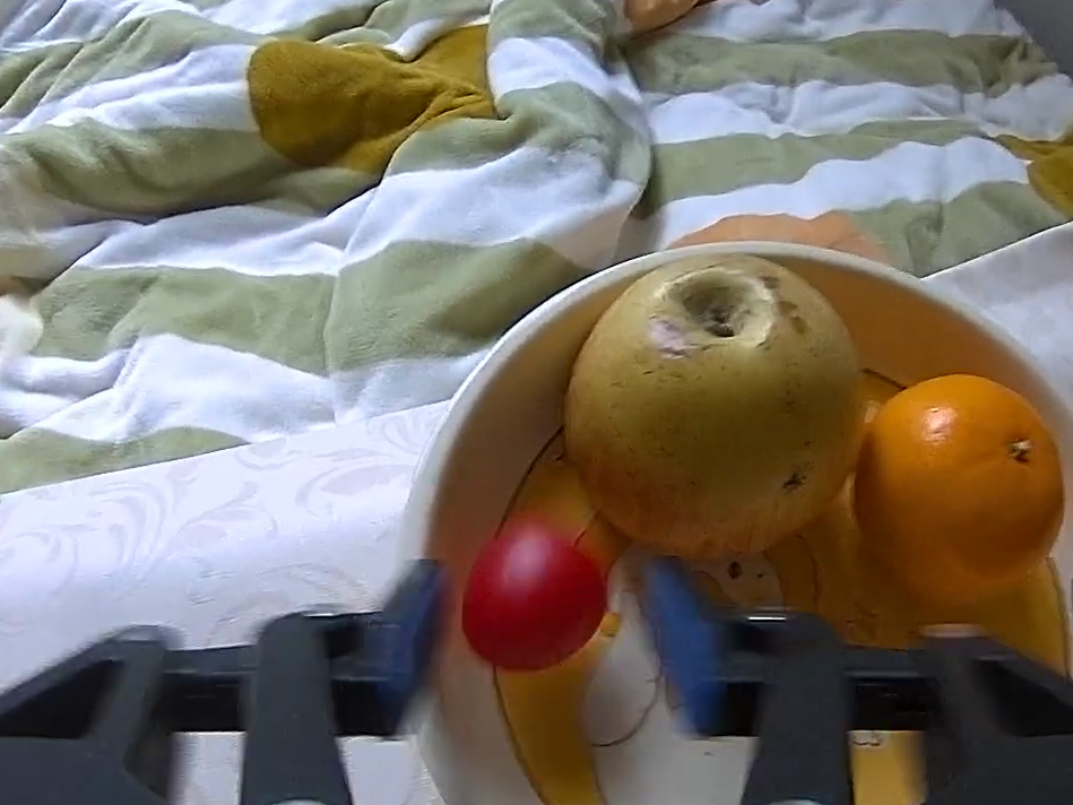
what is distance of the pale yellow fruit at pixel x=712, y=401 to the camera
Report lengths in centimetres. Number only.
16.7
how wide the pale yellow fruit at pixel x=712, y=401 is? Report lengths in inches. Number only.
2.6
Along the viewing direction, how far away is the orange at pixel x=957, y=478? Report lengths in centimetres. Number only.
17.3
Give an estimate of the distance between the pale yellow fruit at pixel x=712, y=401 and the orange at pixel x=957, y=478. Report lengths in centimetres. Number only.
6.1
